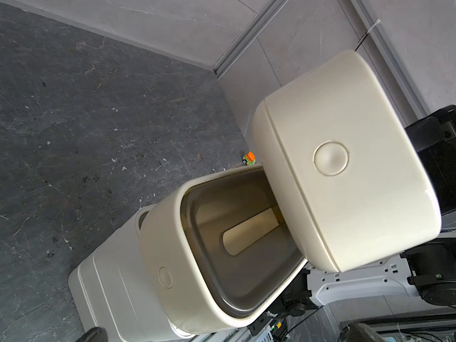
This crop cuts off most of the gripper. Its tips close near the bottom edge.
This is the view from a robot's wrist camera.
Exercise: find the lateral displacement from the fingertips to the rounded cream box at (165, 265). 0.05 m to the left
Measured only along the gripper's pointing direction, how far away from the fingertips is the rounded cream box at (165, 265)? 0.09 m
